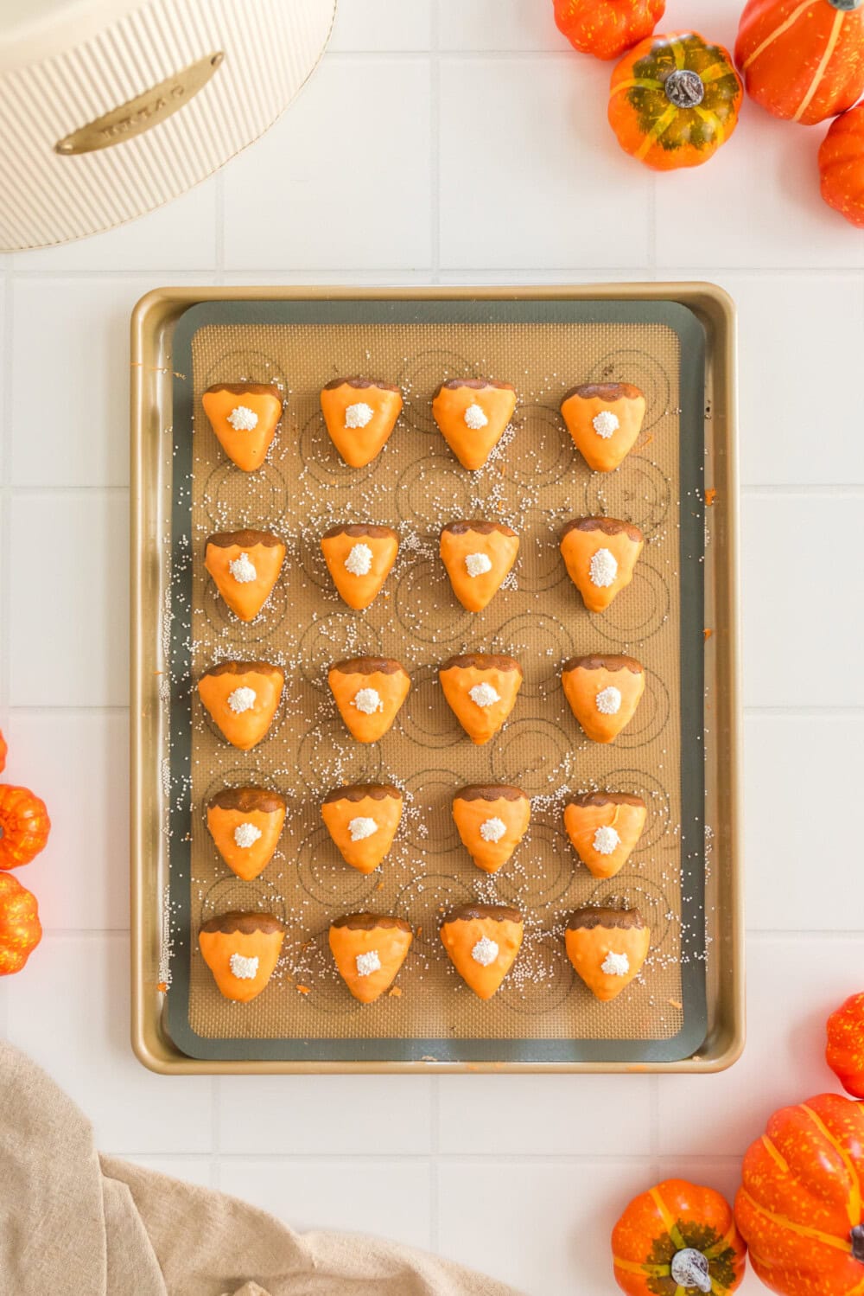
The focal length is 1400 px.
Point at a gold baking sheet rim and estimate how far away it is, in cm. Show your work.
Location: (147, 609)
Endpoints: (341, 292), (522, 1062)
Span in the image = √((522 − 341)² + (1062 − 292)²) = 791 px
Physical span ≈ 44.1 cm
Depth = focal length × physical span ÷ span in the image = 1400 × 44.1 ÷ 791 = 78.1 cm
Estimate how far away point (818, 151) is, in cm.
78.2
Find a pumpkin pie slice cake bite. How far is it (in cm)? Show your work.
Location: (246, 827)
Endpoints: (245, 788), (248, 882)
Span in the image = √((248 − 245)² + (882 − 788)²) = 94 px
Physical span ≈ 5.1 cm
Depth = focal length × physical span ÷ span in the image = 1400 × 5.1 ÷ 94 = 76.0 cm
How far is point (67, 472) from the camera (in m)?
0.792
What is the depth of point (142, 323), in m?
0.776
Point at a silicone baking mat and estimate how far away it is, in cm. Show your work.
Location: (424, 641)
Endpoints: (439, 1056), (444, 305)
Span in the image = √((444 − 439)² + (1056 − 305)²) = 751 px
Physical span ≈ 41.9 cm
Depth = focal length × physical span ÷ span in the image = 1400 × 41.9 ÷ 751 = 78.1 cm
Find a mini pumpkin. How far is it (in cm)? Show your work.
Location: (674, 100)
Endpoints: (638, 160), (711, 43)
Span in the image = √((711 − 638)² + (160 − 43)²) = 138 px
Physical span ≈ 7.3 cm
Depth = focal length × physical span ÷ span in the image = 1400 × 7.3 ÷ 138 = 74.1 cm
